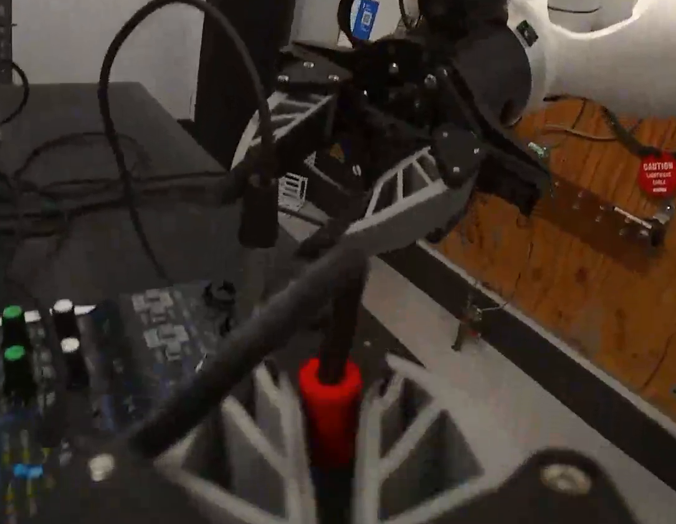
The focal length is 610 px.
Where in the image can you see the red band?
(327, 405)

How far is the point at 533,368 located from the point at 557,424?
140 mm

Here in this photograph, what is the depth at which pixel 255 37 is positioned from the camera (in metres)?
1.738

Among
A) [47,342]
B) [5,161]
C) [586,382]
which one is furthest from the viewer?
[586,382]

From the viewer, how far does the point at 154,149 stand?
527 mm

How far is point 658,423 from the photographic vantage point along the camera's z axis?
1.162 meters

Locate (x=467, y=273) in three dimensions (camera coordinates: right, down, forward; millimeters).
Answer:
(318, 35, 1479)

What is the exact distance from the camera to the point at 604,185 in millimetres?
1119

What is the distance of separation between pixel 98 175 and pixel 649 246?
97.3cm

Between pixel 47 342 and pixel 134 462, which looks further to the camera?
pixel 47 342

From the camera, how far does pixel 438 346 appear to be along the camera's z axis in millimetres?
1442

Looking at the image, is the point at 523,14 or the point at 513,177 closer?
the point at 513,177

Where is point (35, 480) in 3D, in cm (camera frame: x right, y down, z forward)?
(-9.1, 6.8, 18.1)

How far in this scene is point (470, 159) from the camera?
0.250 meters

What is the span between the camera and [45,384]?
0.710 feet

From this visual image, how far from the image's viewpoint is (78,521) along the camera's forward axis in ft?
0.234

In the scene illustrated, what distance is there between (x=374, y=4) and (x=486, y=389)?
3.076 feet

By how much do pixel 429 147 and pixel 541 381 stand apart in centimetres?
122.1
